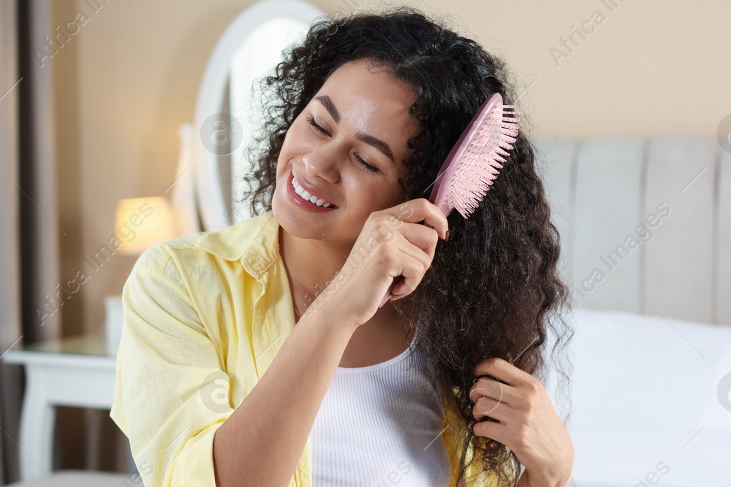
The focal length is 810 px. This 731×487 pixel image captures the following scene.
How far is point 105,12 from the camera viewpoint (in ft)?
8.14

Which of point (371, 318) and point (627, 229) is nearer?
point (371, 318)

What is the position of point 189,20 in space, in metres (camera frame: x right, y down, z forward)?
(-0.52, -0.66, 2.41)

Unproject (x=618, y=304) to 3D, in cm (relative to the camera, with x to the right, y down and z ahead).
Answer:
(66, 16, 212)

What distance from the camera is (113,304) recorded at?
2.20 m

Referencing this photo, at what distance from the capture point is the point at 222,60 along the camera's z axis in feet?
7.73

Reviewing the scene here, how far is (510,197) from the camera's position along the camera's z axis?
1.02m

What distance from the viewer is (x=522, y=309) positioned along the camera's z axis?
3.34 ft

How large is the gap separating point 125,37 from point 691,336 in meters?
1.80

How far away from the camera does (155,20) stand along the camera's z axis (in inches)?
95.8

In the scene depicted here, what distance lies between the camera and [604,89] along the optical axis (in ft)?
7.00

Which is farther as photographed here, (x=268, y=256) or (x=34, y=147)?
(x=34, y=147)

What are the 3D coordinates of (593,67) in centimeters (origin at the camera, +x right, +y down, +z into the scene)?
(59, -46, 212)

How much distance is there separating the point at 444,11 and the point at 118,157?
42.5 inches

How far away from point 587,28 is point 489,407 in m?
1.45

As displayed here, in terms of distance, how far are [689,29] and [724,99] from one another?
0.64 ft

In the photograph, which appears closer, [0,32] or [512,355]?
[512,355]

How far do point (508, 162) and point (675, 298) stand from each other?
1.23m

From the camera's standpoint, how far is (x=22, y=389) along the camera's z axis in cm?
222

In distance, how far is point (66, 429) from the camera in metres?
2.52

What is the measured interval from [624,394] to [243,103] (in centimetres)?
130
